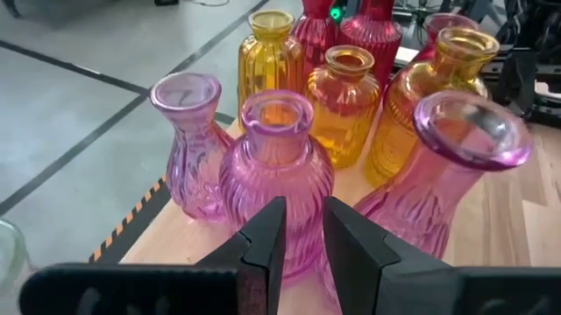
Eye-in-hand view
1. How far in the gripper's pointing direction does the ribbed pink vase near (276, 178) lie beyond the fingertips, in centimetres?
1.8 cm.
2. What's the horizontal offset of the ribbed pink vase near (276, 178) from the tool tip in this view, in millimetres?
13 mm to the left.
